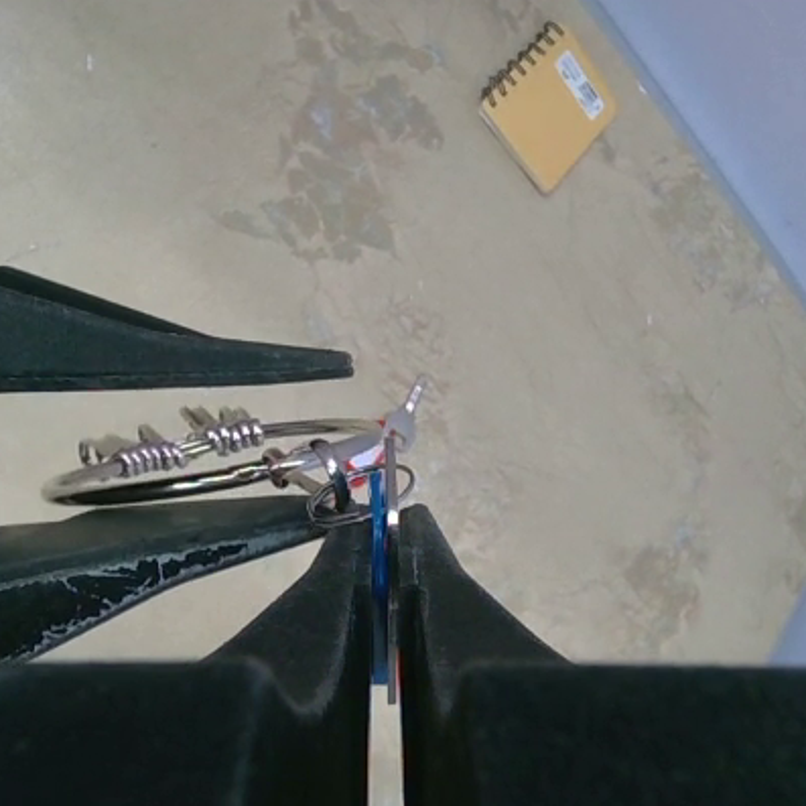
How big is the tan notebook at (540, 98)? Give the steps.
Actual size ≈ 8.4 cm
Edges: (507, 65), (588, 145)
Size in pixels = √((588 − 507)² + (145 − 65)²) = 114 px
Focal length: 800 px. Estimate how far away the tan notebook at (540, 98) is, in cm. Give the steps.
Distance = focal length × actual size ÷ size in pixels = 800 × 8.4 ÷ 114 = 58.9 cm
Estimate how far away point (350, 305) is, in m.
0.510
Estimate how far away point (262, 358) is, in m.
0.142
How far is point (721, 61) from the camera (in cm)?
62.0
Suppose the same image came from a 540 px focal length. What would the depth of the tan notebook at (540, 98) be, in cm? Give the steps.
Distance = focal length × actual size ÷ size in pixels = 540 × 8.4 ÷ 114 = 39.8 cm
